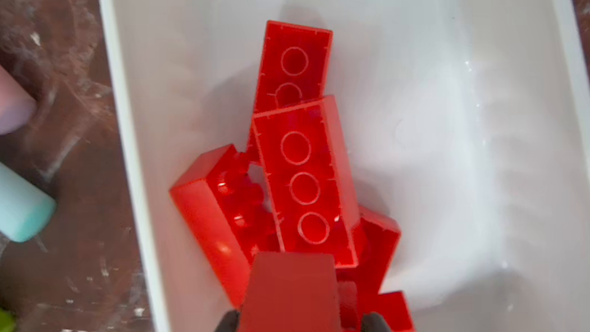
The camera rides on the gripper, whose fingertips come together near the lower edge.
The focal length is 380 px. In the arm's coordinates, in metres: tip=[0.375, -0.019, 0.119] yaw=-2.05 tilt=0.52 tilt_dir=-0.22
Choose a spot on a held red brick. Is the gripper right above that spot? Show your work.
Held red brick: pixel (289, 299)
Where the gripper would land: (292, 329)
Error right in the image ≈ 0.002 m
Error up in the image ≈ 0.014 m
Image right, in the arm's axes = (cos(yaw), sin(yaw)) = (cos(-2.05), sin(-2.05)) = (-0.461, -0.887)
Image up, in the arm's axes = (-sin(yaw), cos(yaw)) = (0.887, -0.461)
Move = error right × image right + error up × image up = 0.002 × (-0.461, -0.887) + 0.014 × (0.887, -0.461) = (0.011, -0.008) m
New position = tip + move = (0.375, -0.019) + (0.011, -0.008) = (0.386, -0.027) m
Distance to move = √(0.011² + (-0.008)²) = 0.014 m
Lined up (within 0.02 m)? 0.014 < 0.02, so yes
